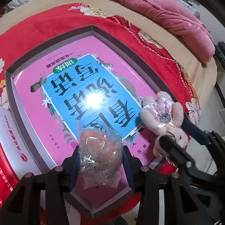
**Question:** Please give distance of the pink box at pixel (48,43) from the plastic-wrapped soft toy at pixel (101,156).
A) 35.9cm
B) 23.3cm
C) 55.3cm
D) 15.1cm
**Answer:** B

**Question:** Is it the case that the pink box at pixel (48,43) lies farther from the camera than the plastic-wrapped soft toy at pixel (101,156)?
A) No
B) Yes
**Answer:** B

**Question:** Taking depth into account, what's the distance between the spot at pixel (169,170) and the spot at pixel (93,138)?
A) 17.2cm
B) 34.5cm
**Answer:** A

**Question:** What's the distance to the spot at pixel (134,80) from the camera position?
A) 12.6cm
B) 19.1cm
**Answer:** B

